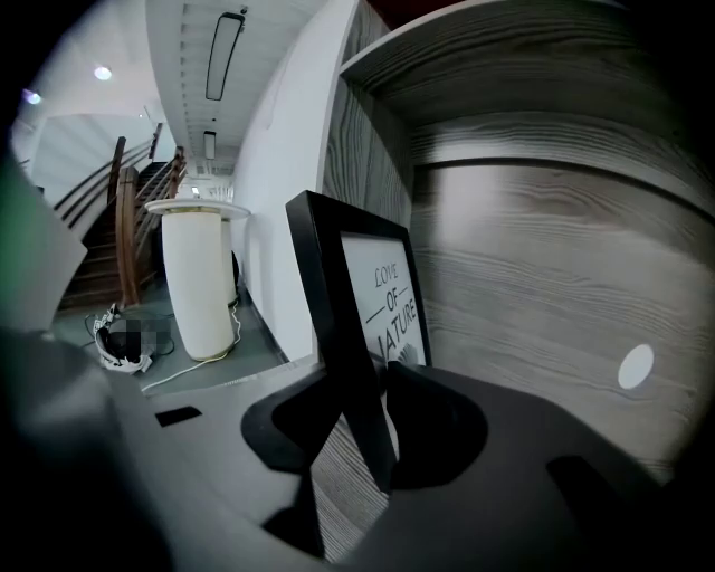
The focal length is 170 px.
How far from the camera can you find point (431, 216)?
0.625ft

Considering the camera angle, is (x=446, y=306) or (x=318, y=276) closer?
(x=318, y=276)

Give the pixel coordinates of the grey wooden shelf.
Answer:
(536,280)

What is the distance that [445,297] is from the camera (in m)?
0.19

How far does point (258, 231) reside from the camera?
2.993ft

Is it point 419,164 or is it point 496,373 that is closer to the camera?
point 496,373

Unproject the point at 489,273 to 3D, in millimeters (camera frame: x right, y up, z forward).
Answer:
(137, 9, 150)

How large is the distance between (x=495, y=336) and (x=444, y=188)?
0.18m

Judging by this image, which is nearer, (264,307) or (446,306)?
(446,306)

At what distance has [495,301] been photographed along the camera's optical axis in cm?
14.8

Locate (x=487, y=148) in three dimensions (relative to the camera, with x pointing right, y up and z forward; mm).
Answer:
(133, 139, 120)

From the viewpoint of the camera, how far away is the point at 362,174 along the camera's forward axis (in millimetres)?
141

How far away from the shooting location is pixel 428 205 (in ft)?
0.63

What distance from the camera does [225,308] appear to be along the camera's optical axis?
0.75 m

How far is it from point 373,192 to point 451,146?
112mm

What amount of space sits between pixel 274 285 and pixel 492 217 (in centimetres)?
78.6

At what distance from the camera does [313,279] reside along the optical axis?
7.8cm

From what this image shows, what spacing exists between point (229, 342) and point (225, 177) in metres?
4.04
